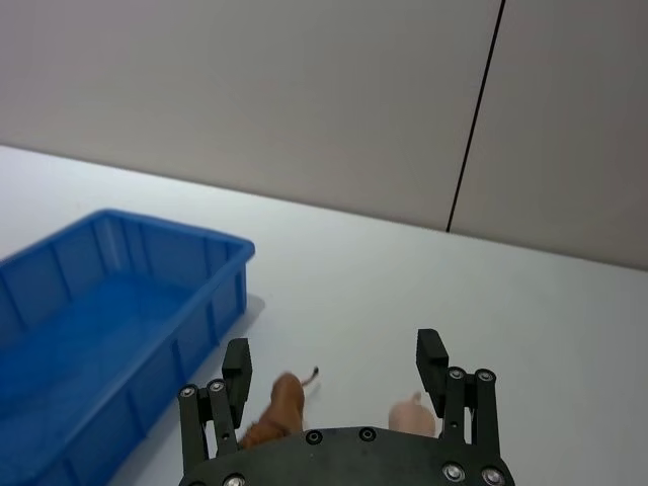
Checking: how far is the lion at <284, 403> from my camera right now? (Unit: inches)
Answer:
Roughly 9.7 inches
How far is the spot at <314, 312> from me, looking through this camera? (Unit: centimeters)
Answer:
Roughly 39.8 centimeters
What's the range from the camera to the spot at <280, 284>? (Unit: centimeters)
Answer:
Roughly 43.4 centimeters
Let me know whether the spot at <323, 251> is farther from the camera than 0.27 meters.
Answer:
Yes
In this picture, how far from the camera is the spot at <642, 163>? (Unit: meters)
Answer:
Roughly 0.447 meters
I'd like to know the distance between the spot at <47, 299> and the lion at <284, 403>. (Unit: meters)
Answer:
Roughly 0.256 meters
